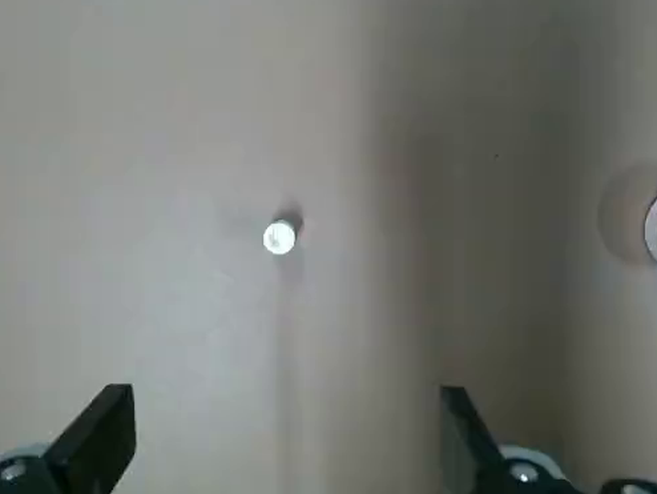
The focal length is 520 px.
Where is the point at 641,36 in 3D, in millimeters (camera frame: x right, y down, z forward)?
(355, -238, 577)

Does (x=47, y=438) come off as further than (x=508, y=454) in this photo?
Yes

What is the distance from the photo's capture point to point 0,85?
56.1 centimetres

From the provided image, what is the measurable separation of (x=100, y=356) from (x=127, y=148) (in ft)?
0.81

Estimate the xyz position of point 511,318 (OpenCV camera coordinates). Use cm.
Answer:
(21.8, 8.5, 62.3)

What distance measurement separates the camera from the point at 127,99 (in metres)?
0.57

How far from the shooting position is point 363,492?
65.1 centimetres

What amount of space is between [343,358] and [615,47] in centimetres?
47.5

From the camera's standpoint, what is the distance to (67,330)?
60.7 centimetres

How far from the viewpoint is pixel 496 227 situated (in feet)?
1.98

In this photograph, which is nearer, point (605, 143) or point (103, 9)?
point (103, 9)

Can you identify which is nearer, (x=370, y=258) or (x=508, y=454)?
(x=508, y=454)

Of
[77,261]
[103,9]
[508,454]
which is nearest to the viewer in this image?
[508,454]

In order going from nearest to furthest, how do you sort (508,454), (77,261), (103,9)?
1. (508,454)
2. (103,9)
3. (77,261)

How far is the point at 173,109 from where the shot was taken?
0.57 meters

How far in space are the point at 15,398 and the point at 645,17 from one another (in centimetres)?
85.9

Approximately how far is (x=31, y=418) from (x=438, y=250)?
1.737ft

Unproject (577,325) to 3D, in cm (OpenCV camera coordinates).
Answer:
(29.9, 9.4, 62.7)

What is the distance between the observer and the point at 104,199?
1.919ft

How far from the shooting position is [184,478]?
2.102 feet

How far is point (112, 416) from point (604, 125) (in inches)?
24.48

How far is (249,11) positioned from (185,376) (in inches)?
16.87

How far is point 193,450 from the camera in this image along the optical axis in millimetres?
635
